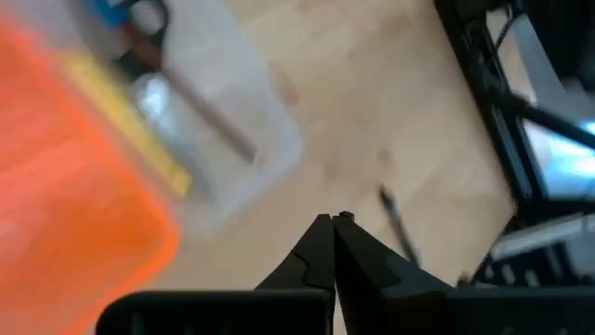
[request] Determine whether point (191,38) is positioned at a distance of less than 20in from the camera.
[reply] yes
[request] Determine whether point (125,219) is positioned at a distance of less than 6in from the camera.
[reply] no
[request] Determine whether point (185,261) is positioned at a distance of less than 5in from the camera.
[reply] no
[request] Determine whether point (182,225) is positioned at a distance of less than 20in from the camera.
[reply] yes
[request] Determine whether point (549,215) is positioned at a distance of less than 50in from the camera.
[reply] yes
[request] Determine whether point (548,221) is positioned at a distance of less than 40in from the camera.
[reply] yes
